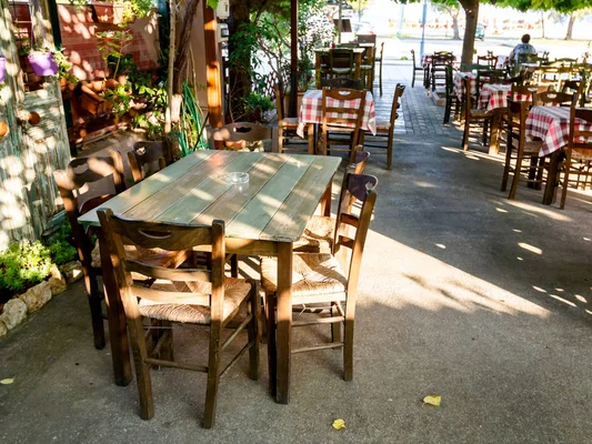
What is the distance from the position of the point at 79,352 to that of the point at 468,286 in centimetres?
246

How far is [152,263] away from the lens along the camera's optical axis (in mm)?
2866

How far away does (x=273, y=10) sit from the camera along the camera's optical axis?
971cm

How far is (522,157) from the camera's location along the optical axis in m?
5.54

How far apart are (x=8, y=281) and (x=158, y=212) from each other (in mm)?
1333

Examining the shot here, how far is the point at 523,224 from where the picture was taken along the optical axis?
191 inches

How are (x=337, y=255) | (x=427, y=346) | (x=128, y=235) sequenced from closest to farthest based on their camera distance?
(x=128, y=235) < (x=427, y=346) < (x=337, y=255)

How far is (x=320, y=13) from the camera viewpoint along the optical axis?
11569 mm

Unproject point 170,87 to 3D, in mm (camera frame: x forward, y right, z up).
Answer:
(5201, -1175, 1264)

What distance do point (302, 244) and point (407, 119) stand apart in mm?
6991

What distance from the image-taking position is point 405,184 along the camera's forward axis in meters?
6.01

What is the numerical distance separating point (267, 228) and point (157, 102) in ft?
14.0

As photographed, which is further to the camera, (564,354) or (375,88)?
(375,88)

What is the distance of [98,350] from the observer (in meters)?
3.01

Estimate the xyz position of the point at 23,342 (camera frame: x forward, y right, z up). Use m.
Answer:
(3.08, -1.50, -0.66)

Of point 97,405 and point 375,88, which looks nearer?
point 97,405

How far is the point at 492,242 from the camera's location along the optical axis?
4.46 meters

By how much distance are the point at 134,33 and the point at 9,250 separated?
3.40 m

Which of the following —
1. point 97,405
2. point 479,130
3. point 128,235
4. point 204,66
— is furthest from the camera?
point 479,130

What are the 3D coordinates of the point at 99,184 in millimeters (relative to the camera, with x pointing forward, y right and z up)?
(4933, -1740, 330)

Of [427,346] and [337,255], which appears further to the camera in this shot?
[337,255]

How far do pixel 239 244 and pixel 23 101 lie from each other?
2.18 metres

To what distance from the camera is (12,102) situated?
11.6 feet
